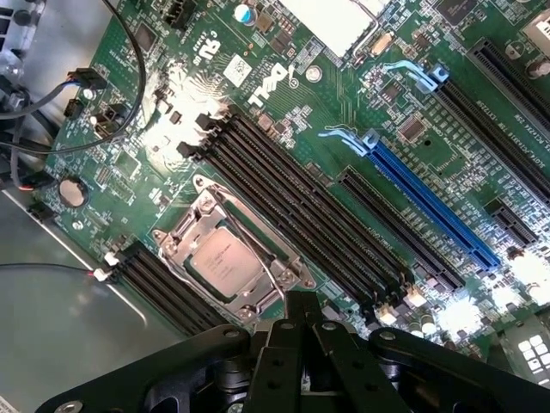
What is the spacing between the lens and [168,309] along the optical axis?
0.850ft

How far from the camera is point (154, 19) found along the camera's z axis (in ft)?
0.61

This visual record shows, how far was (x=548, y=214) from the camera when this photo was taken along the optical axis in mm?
169

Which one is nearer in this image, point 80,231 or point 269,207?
point 269,207

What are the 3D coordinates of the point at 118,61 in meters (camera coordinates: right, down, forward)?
(-0.094, -0.089, 0.201)

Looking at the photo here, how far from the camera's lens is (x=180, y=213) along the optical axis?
9.02 inches

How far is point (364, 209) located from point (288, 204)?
4.4cm

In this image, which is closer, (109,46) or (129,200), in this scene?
(109,46)

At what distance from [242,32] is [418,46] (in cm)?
8.8

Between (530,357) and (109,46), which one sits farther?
(109,46)

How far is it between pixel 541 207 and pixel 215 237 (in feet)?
0.59

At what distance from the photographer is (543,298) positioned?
0.18 metres

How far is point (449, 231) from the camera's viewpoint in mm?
174

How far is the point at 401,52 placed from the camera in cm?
15.9

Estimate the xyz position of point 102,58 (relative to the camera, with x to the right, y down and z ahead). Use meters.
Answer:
(-0.104, -0.092, 0.203)

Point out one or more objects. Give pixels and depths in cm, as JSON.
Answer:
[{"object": "green motherboard", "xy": [284, 95], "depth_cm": 18.2}, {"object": "metal-framed socket", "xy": [194, 221], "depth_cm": 22.3}, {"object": "cpu", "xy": [225, 261], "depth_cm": 22.3}]

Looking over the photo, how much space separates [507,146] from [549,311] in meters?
0.10

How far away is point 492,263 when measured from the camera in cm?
17.4
